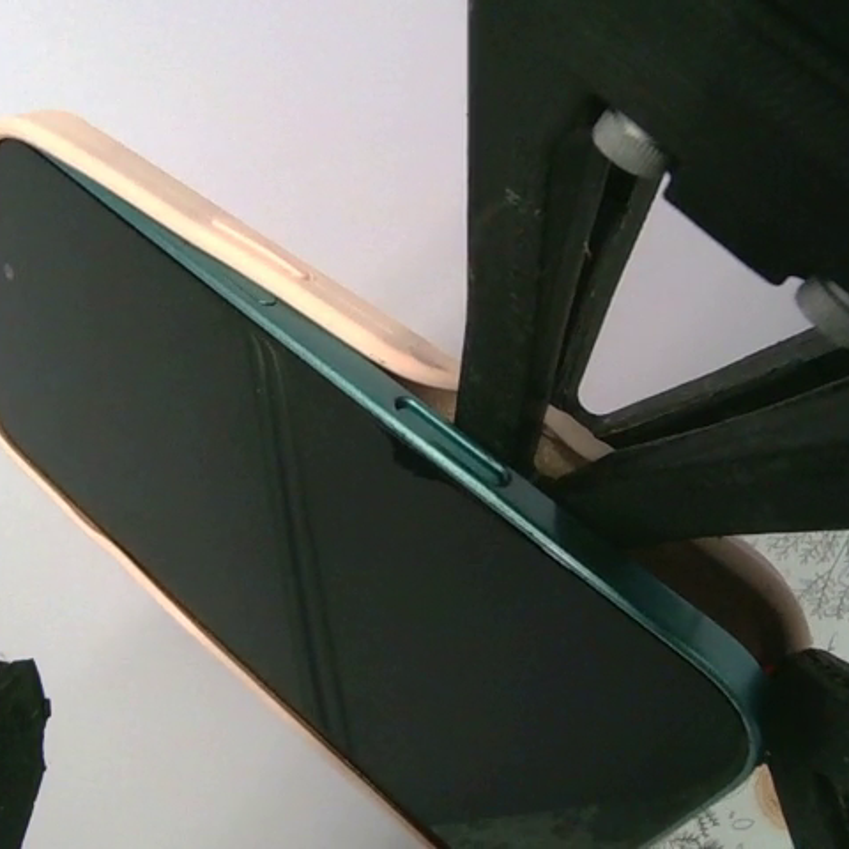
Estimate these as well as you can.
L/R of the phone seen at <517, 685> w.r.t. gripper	Right.
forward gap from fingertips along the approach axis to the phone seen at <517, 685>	1 centimetre.
